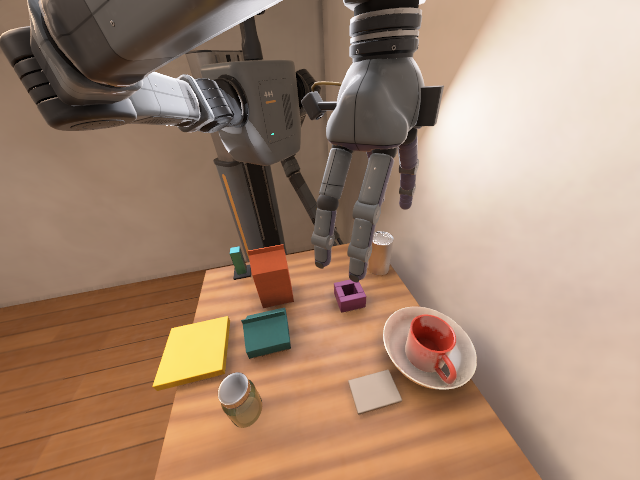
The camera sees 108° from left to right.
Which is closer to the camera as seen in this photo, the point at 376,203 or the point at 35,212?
the point at 376,203

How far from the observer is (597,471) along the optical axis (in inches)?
13.96

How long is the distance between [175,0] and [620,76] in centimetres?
44.8

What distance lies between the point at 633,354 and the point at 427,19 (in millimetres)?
695

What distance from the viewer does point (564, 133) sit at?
32.0 centimetres

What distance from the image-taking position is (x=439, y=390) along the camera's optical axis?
1.518 feet

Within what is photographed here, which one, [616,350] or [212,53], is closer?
[616,350]

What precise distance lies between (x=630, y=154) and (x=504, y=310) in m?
0.310

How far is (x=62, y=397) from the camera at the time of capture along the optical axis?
4.023 feet

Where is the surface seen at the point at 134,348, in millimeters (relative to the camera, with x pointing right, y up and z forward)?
(-1132, -662, 1426)

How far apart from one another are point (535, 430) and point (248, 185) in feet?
3.599

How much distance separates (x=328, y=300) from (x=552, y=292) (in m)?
0.457

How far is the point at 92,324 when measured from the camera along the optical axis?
1588mm

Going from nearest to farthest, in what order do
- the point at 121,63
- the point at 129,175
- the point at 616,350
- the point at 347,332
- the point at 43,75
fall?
the point at 121,63 → the point at 43,75 → the point at 616,350 → the point at 347,332 → the point at 129,175

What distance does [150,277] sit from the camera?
1.899 metres

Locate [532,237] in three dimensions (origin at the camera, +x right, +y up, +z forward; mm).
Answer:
(351, 4, 386)

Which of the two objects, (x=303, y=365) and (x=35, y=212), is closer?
(x=303, y=365)

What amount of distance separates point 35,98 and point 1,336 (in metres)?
2.319

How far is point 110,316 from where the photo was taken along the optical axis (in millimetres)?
1633

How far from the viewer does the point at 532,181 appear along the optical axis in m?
0.371

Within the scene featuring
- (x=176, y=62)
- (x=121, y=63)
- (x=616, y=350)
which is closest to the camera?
(x=121, y=63)

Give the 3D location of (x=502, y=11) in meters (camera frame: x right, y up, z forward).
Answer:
(0.288, 0.361, 0.369)

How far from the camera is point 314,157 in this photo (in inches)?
64.44
